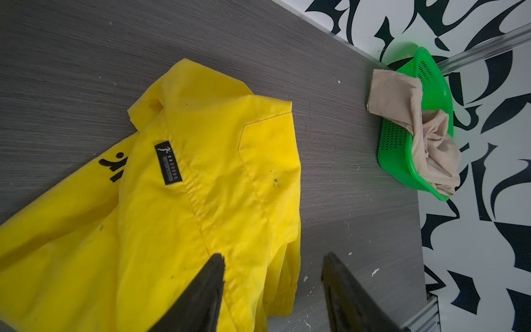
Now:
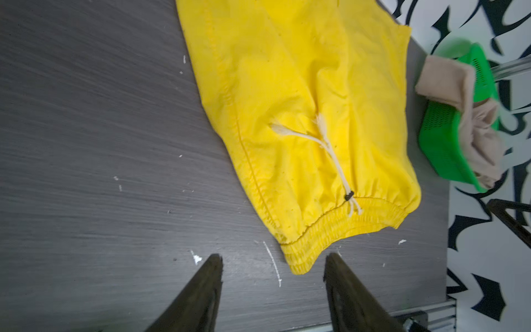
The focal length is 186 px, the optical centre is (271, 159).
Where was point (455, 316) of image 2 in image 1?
[438, 312]
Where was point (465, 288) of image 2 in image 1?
[444, 284]
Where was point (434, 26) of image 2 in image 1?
[376, 35]
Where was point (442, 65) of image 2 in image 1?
[389, 80]
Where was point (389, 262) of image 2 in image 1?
hidden
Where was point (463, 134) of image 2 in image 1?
[417, 155]
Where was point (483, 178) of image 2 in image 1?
[443, 186]
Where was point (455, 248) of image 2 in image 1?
[430, 246]
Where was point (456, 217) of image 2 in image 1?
[427, 215]
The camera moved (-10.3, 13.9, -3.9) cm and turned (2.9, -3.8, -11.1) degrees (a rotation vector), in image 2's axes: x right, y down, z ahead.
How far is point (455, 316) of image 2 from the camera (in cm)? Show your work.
Match in image 1: (438, 312)
Lens distortion: small, but non-square pixels can throw off triangulation
Estimated depth ~ 60.2 cm
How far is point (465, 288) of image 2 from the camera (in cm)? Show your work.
Match in image 1: (444, 284)
Lens distortion: small, but non-square pixels can throw off triangulation
Estimated depth ~ 59.8 cm
